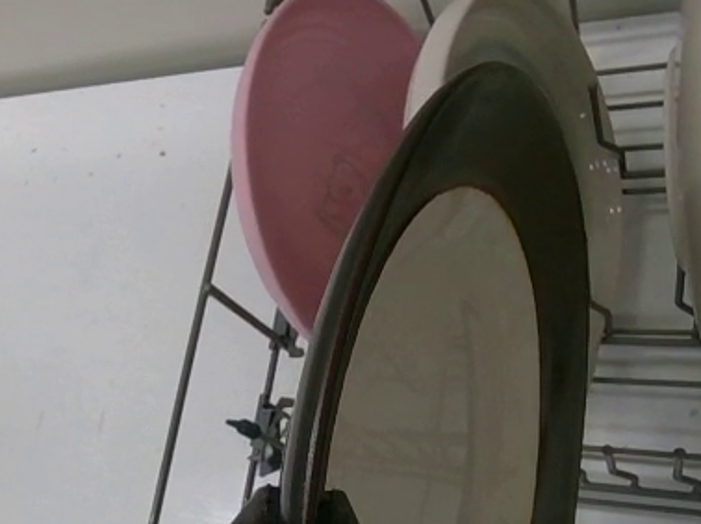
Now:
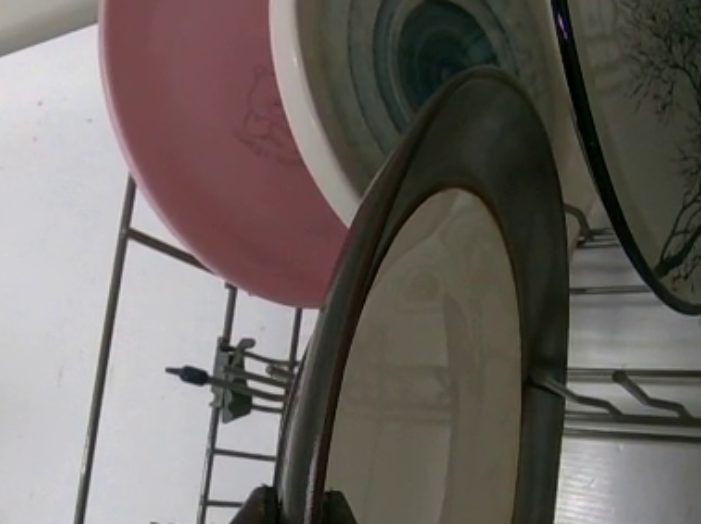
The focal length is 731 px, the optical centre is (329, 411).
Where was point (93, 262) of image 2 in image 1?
[88, 309]
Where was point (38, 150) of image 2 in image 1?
[28, 194]
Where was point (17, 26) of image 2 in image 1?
[18, 73]
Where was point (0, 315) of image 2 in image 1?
out of view
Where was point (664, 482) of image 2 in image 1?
out of view
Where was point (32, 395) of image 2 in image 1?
[5, 438]
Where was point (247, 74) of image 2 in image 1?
[331, 160]
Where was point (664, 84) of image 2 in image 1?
out of view
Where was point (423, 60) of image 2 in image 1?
hidden
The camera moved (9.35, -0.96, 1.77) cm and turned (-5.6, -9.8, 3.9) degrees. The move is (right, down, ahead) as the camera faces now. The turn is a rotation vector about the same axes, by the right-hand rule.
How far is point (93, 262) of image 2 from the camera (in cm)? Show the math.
In image 1: (88, 309)
Lens distortion: small
Without the rotation = (88, 309) rotated by (5.6, 9.8, -3.9) degrees = (209, 253)
Disparity in x = 209 - 93 = 116 px
Pixels from centre = 209 - 329 = -120 px
Depth = (focal length * move right - pixels from centre * move ahead) / disparity = (731 * 9.35 - (-120) * 1.77) / 116 = (6834.85 - (-212.4)) / 116 = 7047.25 / 116 = 60.8 cm
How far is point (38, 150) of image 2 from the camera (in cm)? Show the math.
In image 1: (28, 194)
Lens distortion: small
Without the rotation = (28, 194) rotated by (5.6, 9.8, -3.9) degrees = (143, 145)
Disparity in x = 143 - 38 = 105 px
Pixels from centre = 143 - 329 = -186 px
Depth = (focal length * move right - pixels from centre * move ahead) / disparity = (731 * 9.35 - (-186) * 1.77) / 105 = (6834.85 - (-329.22)) / 105 = 7164.07 / 105 = 68.2 cm
